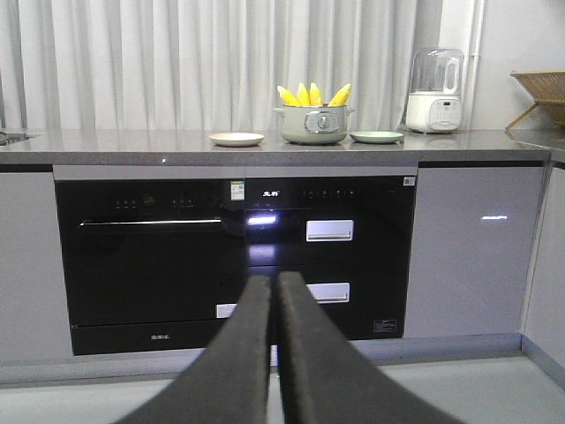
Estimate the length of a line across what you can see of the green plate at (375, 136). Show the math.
True size: about 18.5 cm
Edges: (350, 136), (403, 136)
Size in pixels = 403 - 350 = 53 px
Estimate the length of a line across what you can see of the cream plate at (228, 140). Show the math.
True size: about 17.6 cm
Edges: (210, 140), (262, 140)
Size in pixels = 262 - 210 = 52 px
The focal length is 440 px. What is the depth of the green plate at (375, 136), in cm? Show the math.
Depth = focal length * true size / size in pixels = 440 * 18.5 / 53 = 153.6 cm
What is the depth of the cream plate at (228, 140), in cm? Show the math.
Depth = focal length * true size / size in pixels = 440 * 17.6 / 52 = 148.9 cm
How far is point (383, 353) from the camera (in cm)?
166.2
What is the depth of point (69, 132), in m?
1.765
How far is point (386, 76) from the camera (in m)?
1.994
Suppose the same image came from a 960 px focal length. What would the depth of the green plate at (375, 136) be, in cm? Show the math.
Depth = focal length * true size / size in pixels = 960 * 18.5 / 53 = 335.1 cm
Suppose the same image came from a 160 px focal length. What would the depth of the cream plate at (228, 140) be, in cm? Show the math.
Depth = focal length * true size / size in pixels = 160 * 17.6 / 52 = 54.2 cm
